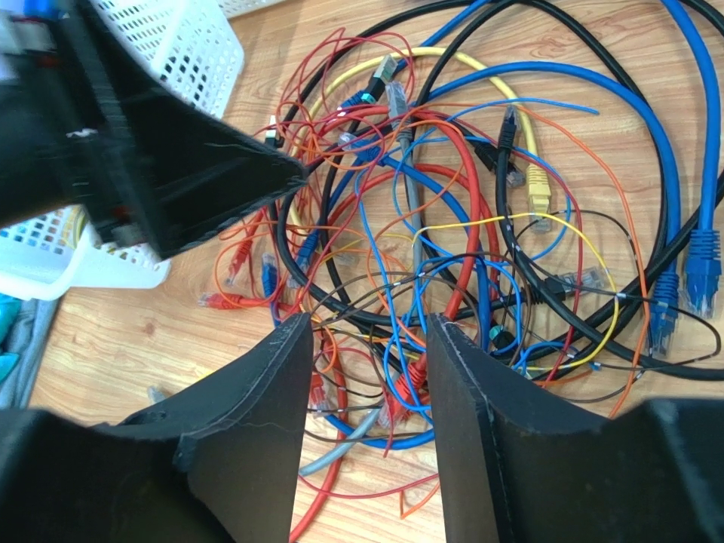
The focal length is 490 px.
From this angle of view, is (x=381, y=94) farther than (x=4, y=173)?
Yes

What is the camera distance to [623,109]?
294 mm

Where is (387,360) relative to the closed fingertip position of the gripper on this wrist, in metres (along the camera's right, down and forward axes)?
(0.015, 0.040, 0.160)

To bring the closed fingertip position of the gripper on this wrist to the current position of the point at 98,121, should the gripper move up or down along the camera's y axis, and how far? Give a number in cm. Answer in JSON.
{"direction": "up", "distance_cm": 7.2}

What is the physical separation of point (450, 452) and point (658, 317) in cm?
19.9

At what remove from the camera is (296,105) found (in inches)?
17.73

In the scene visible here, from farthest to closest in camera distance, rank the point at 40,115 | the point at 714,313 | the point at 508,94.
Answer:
the point at 508,94
the point at 714,313
the point at 40,115

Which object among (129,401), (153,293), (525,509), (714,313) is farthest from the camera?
(153,293)

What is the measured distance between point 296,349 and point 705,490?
95 millimetres

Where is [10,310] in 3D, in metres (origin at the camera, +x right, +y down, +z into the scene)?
(-0.408, 0.045, 0.566)

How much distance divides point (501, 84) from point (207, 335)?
31.4cm

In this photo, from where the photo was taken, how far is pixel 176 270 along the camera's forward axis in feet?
1.573

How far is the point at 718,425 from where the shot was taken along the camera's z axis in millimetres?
33

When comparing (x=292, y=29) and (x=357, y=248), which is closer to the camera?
(x=357, y=248)

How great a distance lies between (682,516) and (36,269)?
0.644 m

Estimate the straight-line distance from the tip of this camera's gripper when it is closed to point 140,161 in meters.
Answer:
0.114

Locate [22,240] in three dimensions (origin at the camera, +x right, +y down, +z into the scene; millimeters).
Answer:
(-388, -36, 556)

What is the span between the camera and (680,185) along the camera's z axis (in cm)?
26.5

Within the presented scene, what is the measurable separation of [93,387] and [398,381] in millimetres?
351

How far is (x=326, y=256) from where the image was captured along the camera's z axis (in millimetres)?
374

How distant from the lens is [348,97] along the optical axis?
0.428 m

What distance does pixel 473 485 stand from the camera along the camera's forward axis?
0.244ft

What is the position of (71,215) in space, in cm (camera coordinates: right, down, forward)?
(-35.2, -6.8, 59.0)

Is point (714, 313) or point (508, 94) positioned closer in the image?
point (714, 313)

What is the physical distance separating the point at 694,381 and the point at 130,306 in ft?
1.582

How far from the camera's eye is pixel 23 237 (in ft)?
1.824

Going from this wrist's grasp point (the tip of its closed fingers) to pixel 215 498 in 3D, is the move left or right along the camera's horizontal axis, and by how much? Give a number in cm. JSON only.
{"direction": "left", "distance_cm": 2.0}
